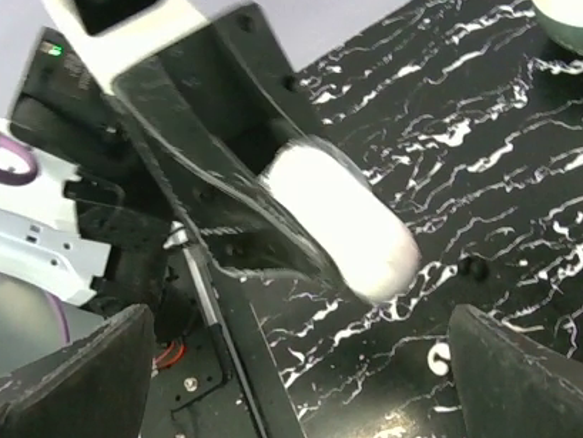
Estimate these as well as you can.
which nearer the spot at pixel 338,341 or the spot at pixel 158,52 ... The spot at pixel 158,52
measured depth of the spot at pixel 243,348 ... 59cm
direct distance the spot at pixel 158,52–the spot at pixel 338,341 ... 38cm
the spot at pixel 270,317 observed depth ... 59cm
